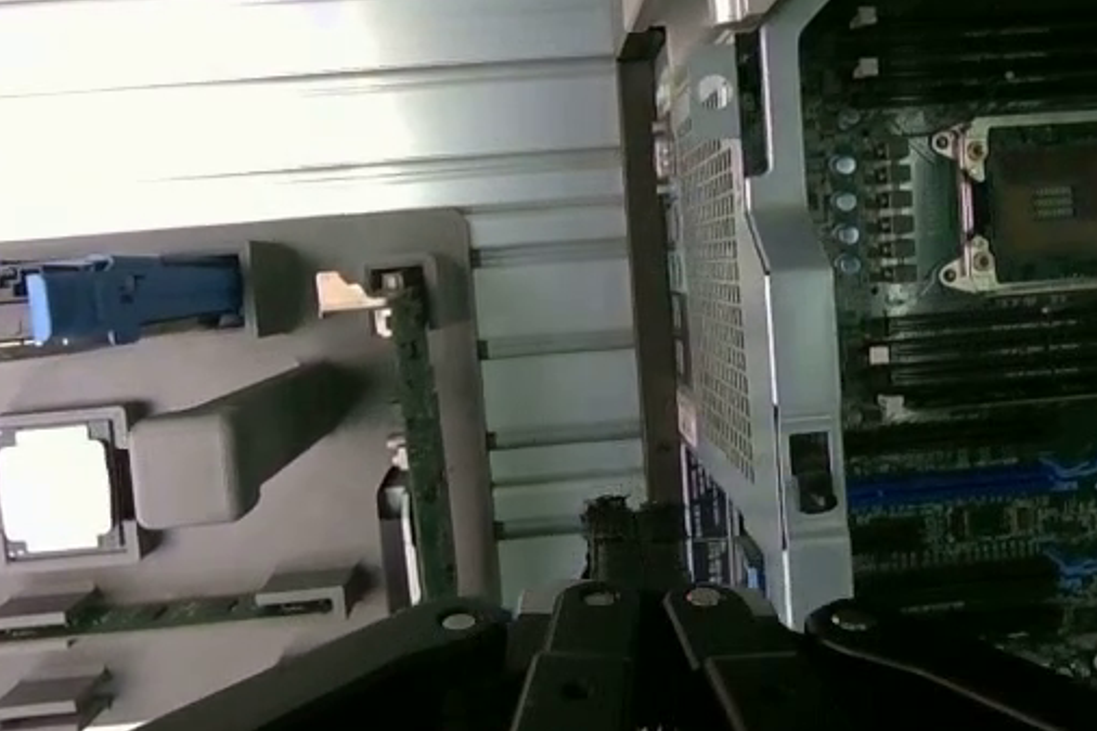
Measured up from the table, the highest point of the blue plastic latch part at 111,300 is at 16.6 centimetres.
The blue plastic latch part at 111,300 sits 22.6 centimetres from the camera.
